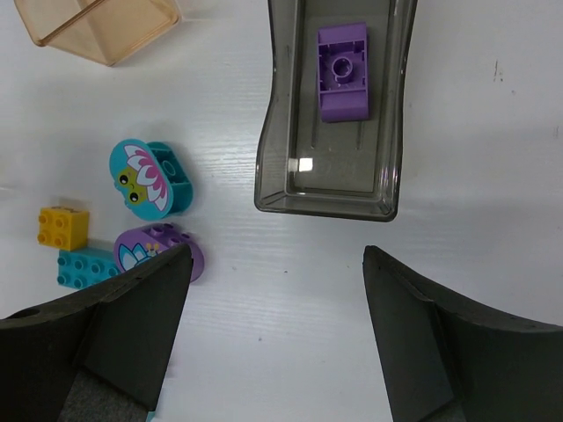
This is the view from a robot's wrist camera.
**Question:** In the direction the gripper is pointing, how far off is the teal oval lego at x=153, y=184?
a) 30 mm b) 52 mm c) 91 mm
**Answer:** c) 91 mm

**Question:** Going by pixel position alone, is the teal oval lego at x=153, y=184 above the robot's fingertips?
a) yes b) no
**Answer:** a) yes

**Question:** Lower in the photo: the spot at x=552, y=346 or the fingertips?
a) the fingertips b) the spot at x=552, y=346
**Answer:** b) the spot at x=552, y=346

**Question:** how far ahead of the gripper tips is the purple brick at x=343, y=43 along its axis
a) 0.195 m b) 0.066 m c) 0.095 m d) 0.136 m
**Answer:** d) 0.136 m

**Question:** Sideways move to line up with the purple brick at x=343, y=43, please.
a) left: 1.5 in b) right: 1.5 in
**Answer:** b) right: 1.5 in

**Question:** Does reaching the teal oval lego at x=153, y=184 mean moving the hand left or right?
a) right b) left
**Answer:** b) left

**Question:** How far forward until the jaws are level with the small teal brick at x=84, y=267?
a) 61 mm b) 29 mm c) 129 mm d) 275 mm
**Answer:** a) 61 mm

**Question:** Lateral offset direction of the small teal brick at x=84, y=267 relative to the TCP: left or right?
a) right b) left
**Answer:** b) left

